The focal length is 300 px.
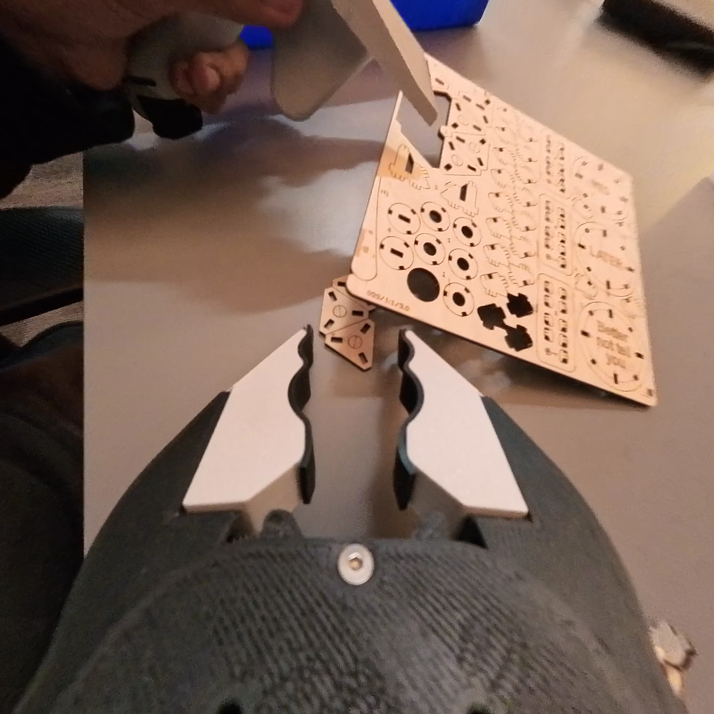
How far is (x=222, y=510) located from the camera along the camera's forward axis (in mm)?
62

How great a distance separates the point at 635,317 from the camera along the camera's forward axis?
18.4 centimetres

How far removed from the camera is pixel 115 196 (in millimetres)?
183

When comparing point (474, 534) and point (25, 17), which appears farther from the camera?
point (25, 17)

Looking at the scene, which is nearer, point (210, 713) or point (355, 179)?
point (210, 713)

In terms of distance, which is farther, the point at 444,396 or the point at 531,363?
the point at 531,363

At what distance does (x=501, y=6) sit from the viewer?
0.298 metres

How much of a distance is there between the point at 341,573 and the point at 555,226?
0.712 feet

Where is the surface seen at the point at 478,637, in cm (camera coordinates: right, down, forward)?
(1.7, 4.0, 4.2)

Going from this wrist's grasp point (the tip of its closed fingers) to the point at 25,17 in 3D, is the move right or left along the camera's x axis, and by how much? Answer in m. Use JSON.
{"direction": "left", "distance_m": 0.136}

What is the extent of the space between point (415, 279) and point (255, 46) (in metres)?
0.256

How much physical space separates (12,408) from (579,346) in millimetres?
355

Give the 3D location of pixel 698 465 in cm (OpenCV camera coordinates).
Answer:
(18.3, 5.8, 16.0)

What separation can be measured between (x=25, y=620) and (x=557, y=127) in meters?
0.432

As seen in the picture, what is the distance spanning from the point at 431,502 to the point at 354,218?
0.581ft

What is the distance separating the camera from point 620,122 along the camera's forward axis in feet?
0.834

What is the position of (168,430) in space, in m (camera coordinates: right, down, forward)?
(-0.090, 0.035, 0.143)

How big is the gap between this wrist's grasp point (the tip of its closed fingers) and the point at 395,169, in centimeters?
8.4

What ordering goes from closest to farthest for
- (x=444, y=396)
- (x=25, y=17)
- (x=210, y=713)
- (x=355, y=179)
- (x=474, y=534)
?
1. (x=210, y=713)
2. (x=474, y=534)
3. (x=444, y=396)
4. (x=25, y=17)
5. (x=355, y=179)

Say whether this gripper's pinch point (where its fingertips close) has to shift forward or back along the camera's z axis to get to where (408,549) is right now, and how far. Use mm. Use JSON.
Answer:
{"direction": "back", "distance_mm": 101}

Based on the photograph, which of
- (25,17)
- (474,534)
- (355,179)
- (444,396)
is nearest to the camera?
(474,534)

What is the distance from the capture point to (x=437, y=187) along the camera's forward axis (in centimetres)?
16.1

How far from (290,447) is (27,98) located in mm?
217

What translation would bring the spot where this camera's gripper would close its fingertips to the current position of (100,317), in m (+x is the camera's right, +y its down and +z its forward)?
(-0.134, -0.006, 0.004)

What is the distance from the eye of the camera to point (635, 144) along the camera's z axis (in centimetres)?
24.6

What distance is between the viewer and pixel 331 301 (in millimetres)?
172

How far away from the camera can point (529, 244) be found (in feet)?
0.565
